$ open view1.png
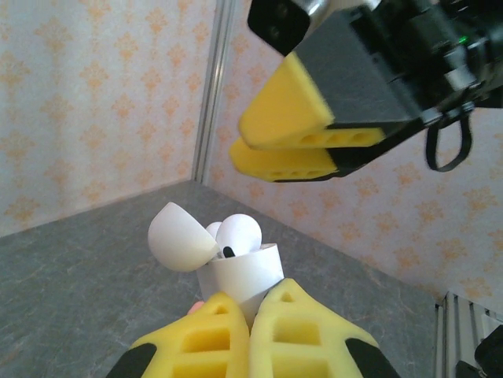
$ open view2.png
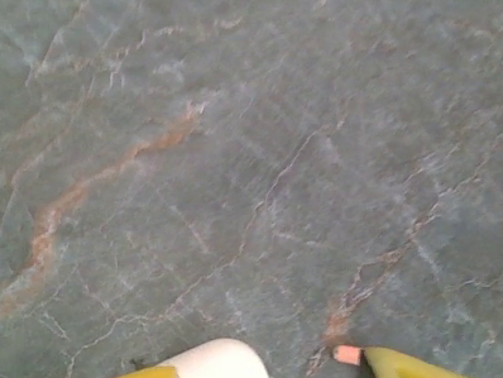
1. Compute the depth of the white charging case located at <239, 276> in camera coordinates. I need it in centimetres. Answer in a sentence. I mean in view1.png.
The white charging case located at <239, 276> sits about 8.6 cm away.
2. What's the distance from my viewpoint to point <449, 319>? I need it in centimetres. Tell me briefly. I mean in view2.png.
22.1 cm.
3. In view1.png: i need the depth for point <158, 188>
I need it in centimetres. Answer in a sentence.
I'd estimate 85.1 cm.
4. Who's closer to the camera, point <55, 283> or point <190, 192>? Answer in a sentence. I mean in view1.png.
I'd say point <55, 283>.
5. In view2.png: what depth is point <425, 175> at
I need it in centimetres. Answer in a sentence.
Its depth is about 24.6 cm.
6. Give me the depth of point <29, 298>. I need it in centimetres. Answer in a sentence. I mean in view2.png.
The camera is 15.7 cm from point <29, 298>.
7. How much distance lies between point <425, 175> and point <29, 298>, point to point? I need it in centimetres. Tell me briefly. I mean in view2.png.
Roughly 18.5 cm.
